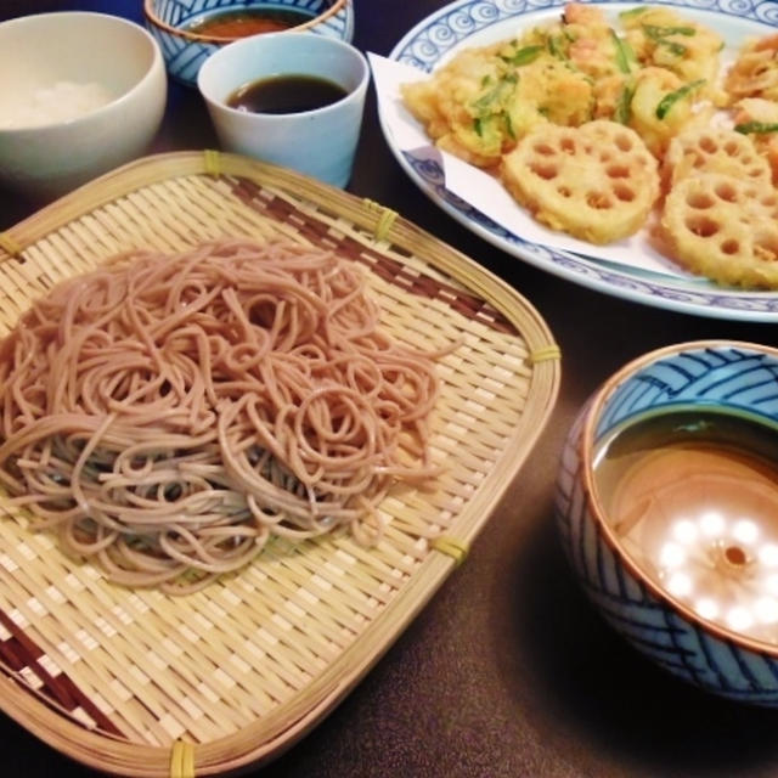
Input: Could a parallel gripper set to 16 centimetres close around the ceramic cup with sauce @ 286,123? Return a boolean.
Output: True
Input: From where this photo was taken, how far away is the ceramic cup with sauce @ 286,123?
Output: 56.6 centimetres.
